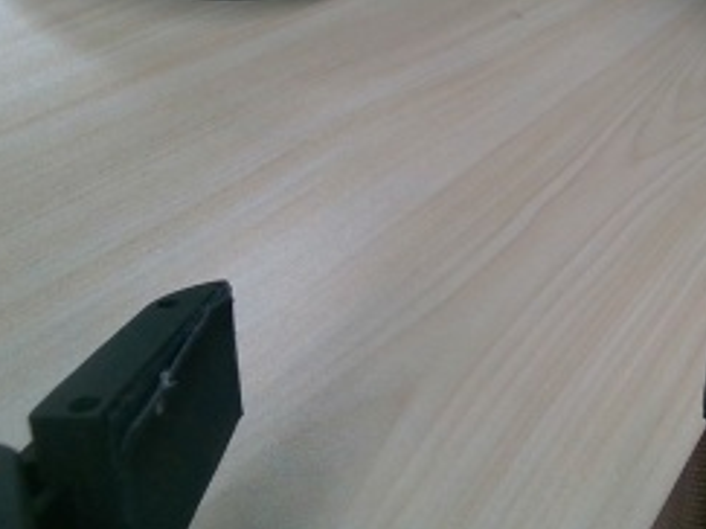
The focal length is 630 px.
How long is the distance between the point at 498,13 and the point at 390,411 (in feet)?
0.609

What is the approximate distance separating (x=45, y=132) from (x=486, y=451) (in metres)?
0.144

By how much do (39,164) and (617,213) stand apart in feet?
0.591

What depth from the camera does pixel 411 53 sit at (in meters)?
0.233

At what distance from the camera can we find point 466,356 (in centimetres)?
17.0

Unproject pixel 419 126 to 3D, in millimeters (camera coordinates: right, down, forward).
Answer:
(23, -47, 213)

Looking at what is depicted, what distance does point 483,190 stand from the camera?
205mm

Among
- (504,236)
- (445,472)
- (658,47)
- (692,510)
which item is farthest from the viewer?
(658,47)

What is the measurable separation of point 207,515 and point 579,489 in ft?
0.301

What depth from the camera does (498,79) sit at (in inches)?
9.35

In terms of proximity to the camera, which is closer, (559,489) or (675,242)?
(559,489)

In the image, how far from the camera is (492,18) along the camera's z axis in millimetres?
259

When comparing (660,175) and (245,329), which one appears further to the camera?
(660,175)

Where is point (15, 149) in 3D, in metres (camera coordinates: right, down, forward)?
(-0.087, -0.030, 0.171)

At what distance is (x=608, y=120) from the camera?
243 millimetres

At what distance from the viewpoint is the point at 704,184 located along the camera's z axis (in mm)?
237

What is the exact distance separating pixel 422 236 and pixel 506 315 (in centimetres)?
3.4

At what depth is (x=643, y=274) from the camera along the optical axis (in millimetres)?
203

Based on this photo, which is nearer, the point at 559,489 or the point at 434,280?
the point at 559,489

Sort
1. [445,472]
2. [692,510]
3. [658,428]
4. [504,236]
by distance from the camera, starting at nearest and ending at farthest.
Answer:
[445,472]
[658,428]
[504,236]
[692,510]

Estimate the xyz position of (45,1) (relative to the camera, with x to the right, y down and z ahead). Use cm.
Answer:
(-9.3, -8.0, 20.1)

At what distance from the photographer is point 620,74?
0.263 m

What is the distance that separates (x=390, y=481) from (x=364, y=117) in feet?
0.383
